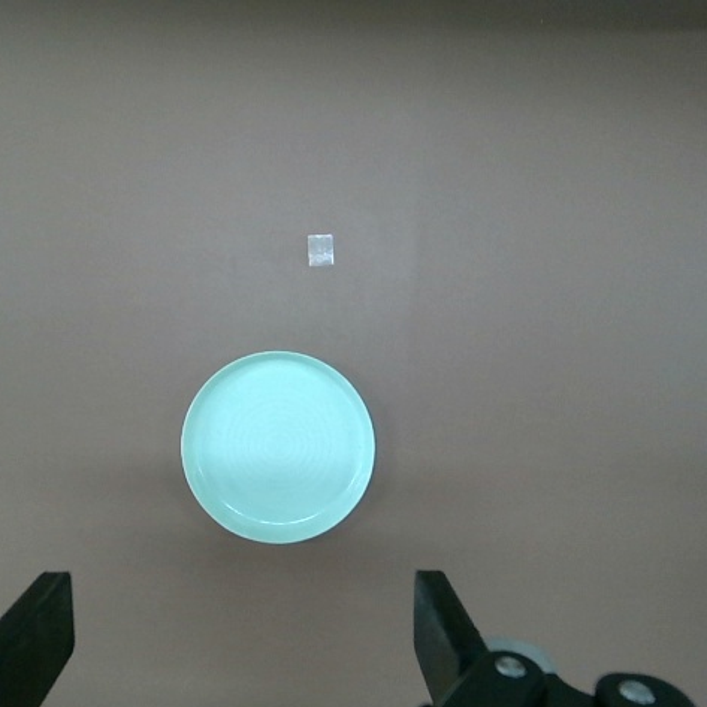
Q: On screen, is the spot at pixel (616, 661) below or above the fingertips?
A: Below
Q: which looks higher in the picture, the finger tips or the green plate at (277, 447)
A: The green plate at (277, 447)
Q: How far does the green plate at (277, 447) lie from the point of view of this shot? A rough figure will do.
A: Approx. 57 cm
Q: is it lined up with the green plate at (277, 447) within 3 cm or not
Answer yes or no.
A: No
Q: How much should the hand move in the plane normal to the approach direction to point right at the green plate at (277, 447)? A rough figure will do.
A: Right: 1 cm, then down: 5 cm
